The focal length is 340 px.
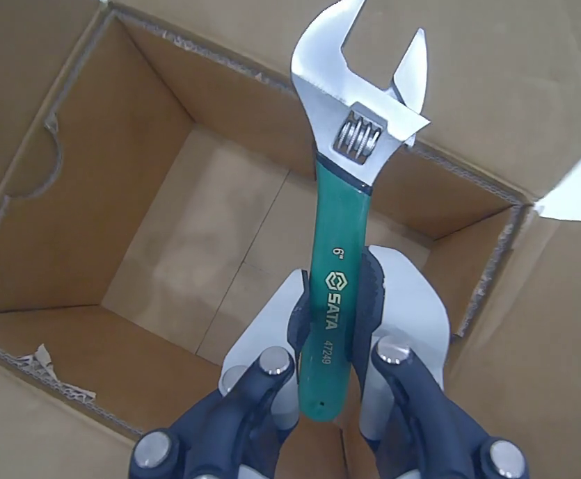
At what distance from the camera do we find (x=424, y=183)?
22.5cm

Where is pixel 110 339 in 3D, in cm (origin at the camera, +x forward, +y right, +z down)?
(30.1, -15.8, 8.8)

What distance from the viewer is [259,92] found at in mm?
241

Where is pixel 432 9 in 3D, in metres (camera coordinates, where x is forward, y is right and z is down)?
(0.158, 0.066, -0.110)

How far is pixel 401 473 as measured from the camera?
0.212 ft

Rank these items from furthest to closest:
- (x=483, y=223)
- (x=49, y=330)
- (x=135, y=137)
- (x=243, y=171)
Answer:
1. (x=243, y=171)
2. (x=135, y=137)
3. (x=49, y=330)
4. (x=483, y=223)

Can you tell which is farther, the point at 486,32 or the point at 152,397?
the point at 152,397

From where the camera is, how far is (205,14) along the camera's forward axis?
218 mm

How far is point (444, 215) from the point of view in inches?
10.05

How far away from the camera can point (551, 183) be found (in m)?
0.165

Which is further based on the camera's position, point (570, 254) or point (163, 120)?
point (163, 120)

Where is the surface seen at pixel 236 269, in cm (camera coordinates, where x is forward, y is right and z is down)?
(36.2, -5.9, 3.3)

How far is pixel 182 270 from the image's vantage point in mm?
367

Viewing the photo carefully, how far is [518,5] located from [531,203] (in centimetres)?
9.8

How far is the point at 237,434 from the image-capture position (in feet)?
0.220

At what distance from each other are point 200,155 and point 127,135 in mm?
80

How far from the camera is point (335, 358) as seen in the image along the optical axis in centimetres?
12.5

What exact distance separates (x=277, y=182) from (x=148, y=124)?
0.421 ft

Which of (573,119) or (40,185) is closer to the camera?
(573,119)

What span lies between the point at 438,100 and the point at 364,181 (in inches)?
4.00

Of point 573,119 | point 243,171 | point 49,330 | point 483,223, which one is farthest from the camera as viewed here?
point 243,171

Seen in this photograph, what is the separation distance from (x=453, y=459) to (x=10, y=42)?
29.0 centimetres

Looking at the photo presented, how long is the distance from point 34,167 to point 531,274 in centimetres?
33.2
